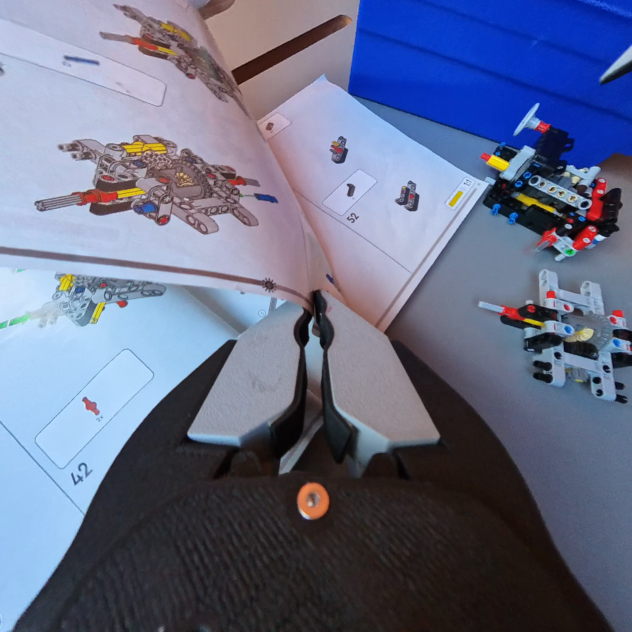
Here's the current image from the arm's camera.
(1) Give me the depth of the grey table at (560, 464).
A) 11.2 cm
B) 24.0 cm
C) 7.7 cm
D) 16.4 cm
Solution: D
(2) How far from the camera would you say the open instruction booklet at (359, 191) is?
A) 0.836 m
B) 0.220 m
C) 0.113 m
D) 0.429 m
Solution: B
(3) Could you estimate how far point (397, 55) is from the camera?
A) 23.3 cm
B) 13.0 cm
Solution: A
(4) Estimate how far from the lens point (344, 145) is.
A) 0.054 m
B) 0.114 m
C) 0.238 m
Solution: C
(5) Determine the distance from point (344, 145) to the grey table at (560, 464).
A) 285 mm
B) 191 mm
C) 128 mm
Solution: A
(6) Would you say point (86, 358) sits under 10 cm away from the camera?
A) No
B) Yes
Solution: A
